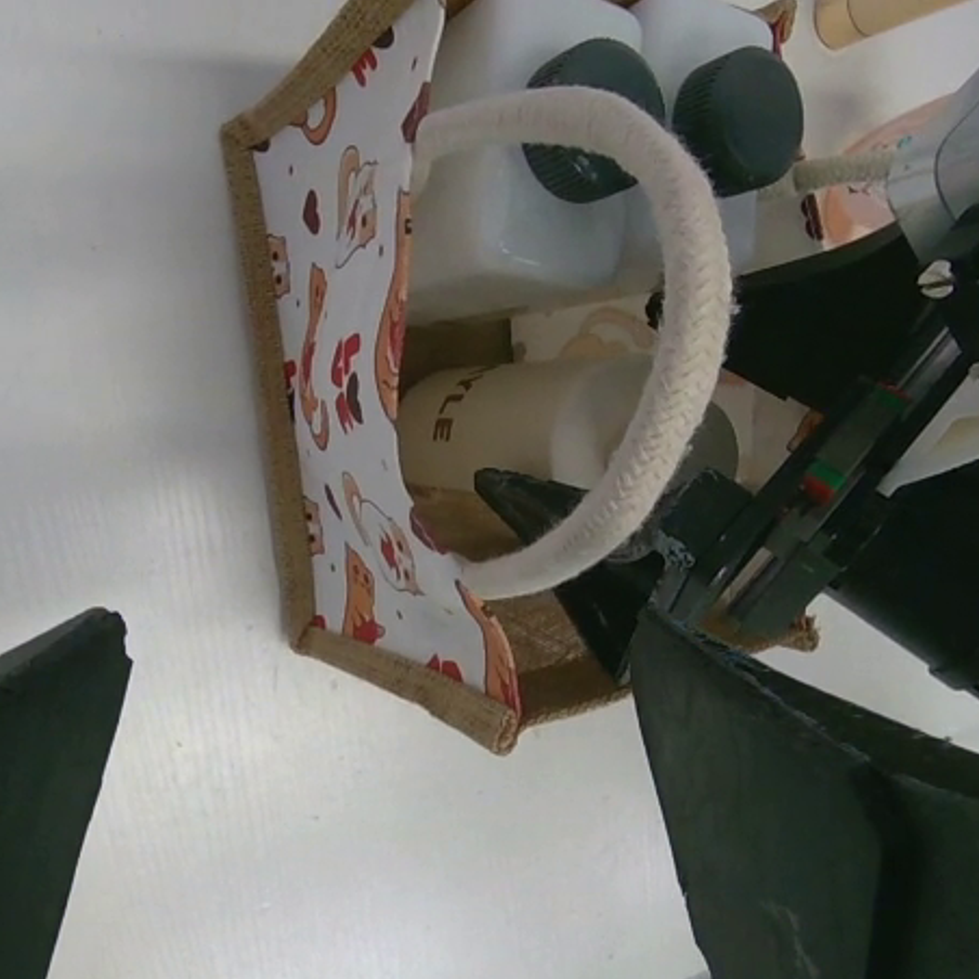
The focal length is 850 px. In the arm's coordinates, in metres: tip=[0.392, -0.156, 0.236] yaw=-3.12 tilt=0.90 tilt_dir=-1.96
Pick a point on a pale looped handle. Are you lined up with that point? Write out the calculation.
Pale looped handle: pixel (588, 120)
Where the gripper would land if lowered vertically: (151, 528)
Offset right in the image ≈ 0.036 m
Offset up in the image ≈ 0.088 m
Image right, in the arm's axes = (cos(yaw), sin(yaw)) = (cos(-3.12), sin(-3.12)) = (-1.000, -0.022)
Image up, in the arm's axes = (-sin(yaw), cos(yaw)) = (0.022, -1.000)
Move = offset right * image right + offset up * image up = 0.036 * (-1.000, -0.022) + 0.088 * (0.022, -1.000) = (-0.034, -0.089) m
New position = tip + move = (0.392, -0.156) + (-0.034, -0.089) = (0.358, -0.245) m
Length of the move = sqrt((-0.034)^2 + (-0.089)^2) = 0.095 m
Lined up (within 0.02 m)? 0.095 >= 0.02, so no
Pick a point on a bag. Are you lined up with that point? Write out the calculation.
Bag: pixel (395, 598)
Where the gripper would land if lowered vertically: (151, 528)
Offset right in the image ≈ 0.058 m
Offset up in the image ≈ -0.017 m
Image right, in the arm's axes = (cos(yaw), sin(yaw)) = (cos(-3.12), sin(-3.12)) = (-1.000, -0.022)
Image up, in the arm's axes = (-sin(yaw), cos(yaw)) = (0.022, -1.000)
Move = offset right * image right + offset up * image up = 0.058 * (-1.000, -0.022) + (-0.017) * (0.022, -1.000) = (-0.058, 0.016) m
New position = tip + move = (0.392, -0.156) + (-0.058, 0.016) = (0.334, -0.140) m
Length of the move = sqrt((-0.058)^2 + 0.016^2) = 0.060 m
Lined up (within 0.02 m)? 0.060 >= 0.02, so no
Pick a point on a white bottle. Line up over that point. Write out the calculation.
White bottle: pixel (501, 245)
Where the gripper would land if lowered vertically: (151, 528)
Offset right in the image ≈ 0.059 m
Offset up in the image ≈ 0.082 m
Image right, in the arm's axes = (cos(yaw), sin(yaw)) = (cos(-3.12), sin(-3.12)) = (-1.000, -0.022)
Image up, in the arm's axes = (-sin(yaw), cos(yaw)) = (0.022, -1.000)
Move = offset right * image right + offset up * image up = 0.059 * (-1.000, -0.022) + 0.082 * (0.022, -1.000) = (-0.057, -0.083) m
New position = tip + move = (0.392, -0.156) + (-0.057, -0.083) = (0.335, -0.239) m
Length of the move = sqrt((-0.057)^2 + (-0.083)^2) = 0.101 m
Lined up already (within 0.02 m)? 0.101 >= 0.02, so no
